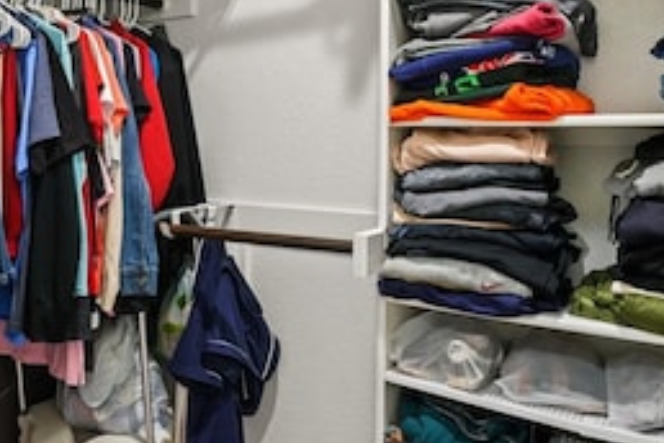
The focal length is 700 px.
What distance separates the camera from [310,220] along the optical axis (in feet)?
6.64

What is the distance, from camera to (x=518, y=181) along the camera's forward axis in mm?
1491

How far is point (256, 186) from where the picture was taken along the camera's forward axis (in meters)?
2.11

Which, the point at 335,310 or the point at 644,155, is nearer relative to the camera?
the point at 644,155

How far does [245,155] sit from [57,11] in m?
0.70

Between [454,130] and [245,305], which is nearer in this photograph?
[454,130]

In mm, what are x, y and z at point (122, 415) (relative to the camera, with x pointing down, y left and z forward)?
(528, 589, 1942)

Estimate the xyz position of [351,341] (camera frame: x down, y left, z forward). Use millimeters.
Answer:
(315, -36, 2006)

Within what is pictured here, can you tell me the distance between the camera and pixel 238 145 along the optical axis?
2.12 m

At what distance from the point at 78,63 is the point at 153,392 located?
0.92m

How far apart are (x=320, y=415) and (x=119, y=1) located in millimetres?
1370

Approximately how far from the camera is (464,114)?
1464 millimetres

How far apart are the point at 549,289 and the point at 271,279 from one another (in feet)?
2.85

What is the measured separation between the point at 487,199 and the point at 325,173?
61 cm

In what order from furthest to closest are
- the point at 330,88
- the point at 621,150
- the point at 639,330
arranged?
the point at 330,88
the point at 621,150
the point at 639,330

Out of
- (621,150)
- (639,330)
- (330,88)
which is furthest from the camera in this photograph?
(330,88)

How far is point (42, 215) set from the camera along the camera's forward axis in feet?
5.17

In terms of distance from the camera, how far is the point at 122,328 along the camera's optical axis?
1914 millimetres

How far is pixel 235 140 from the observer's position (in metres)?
2.12

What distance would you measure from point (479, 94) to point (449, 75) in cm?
7

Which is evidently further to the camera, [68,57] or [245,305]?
[245,305]

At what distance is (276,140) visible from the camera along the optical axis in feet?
6.73

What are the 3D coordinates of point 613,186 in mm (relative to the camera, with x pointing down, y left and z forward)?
(-83, -555, 1526)
